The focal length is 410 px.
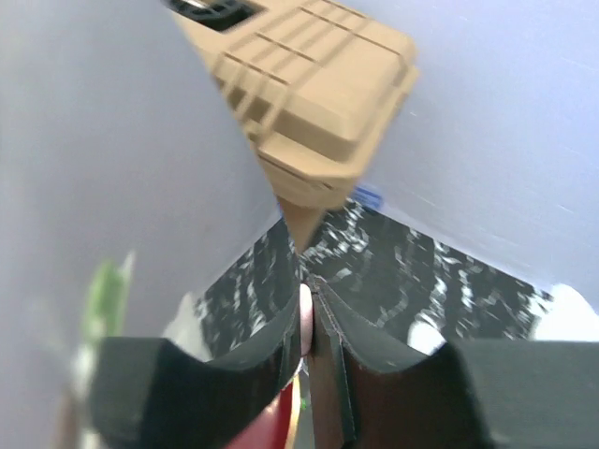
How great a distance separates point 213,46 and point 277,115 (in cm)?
7.3

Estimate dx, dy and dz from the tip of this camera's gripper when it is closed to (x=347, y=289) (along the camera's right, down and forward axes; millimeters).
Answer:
(70, 52, 301)

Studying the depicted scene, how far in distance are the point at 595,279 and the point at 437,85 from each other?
31.3cm

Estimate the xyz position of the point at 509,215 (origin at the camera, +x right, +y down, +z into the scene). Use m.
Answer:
(0.253, -0.011, 0.506)

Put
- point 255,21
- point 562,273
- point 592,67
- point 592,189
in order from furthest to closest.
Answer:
1. point 562,273
2. point 592,189
3. point 592,67
4. point 255,21

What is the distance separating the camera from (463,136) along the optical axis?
0.47m

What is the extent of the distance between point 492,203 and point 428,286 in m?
0.13

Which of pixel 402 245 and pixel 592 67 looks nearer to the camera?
pixel 592 67

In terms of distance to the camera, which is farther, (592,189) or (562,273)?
(562,273)

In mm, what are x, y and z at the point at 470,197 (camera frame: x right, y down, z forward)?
(208, -32, 510)

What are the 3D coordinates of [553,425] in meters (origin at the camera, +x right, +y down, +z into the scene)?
(0.019, 0.015, 0.031)

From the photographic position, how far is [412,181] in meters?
0.53

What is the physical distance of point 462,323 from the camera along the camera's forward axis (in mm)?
462

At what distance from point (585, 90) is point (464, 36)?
12.4 centimetres

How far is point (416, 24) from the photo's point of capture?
41.8 cm

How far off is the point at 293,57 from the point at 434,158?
0.26 m

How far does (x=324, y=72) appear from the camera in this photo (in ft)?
0.99

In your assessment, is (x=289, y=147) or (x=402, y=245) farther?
(x=402, y=245)

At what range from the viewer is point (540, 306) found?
1.685ft

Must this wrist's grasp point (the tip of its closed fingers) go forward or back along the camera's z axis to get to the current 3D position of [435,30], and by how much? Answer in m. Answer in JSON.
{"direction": "forward", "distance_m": 0.267}

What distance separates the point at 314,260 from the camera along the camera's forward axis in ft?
1.52

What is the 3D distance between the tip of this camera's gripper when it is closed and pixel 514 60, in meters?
0.39

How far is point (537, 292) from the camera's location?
1.736 ft

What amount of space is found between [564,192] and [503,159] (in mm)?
76

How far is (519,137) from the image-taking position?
45.0 centimetres

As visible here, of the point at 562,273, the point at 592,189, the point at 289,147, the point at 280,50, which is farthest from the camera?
the point at 562,273

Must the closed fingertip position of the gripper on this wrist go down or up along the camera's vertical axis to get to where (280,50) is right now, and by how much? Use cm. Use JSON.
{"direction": "up", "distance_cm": 15.1}
